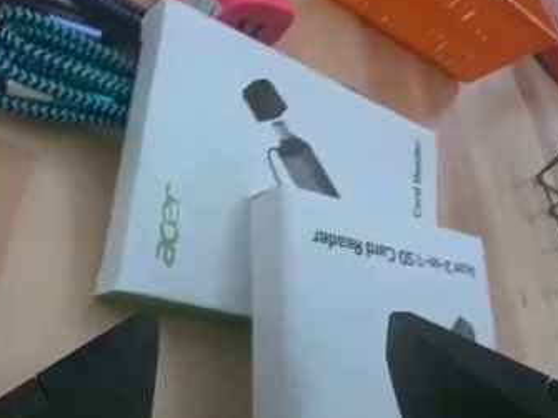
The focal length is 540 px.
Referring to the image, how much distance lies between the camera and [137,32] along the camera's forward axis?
163 millimetres

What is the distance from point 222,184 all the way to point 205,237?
0.056 feet

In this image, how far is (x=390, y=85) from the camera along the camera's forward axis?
0.990ft

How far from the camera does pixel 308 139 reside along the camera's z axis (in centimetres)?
17.3

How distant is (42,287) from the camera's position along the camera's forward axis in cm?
12.4

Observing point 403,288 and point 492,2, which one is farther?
point 492,2

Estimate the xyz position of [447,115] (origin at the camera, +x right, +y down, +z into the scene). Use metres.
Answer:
(0.096, -0.054, 0.328)

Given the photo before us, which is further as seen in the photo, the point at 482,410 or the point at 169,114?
the point at 169,114

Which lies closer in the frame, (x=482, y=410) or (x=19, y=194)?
(x=482, y=410)

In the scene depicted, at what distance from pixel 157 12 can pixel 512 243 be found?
225mm

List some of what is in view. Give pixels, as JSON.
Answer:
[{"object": "coiled braided cable", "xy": [47, 42]}]

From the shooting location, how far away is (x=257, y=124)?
162mm

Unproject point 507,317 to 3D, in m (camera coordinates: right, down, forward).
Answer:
(0.103, 0.050, 0.255)

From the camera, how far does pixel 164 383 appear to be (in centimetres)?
13.2

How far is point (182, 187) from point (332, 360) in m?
0.06

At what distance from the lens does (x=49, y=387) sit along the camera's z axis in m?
0.07

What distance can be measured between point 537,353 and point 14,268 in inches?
9.06

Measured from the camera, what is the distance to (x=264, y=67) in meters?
0.17
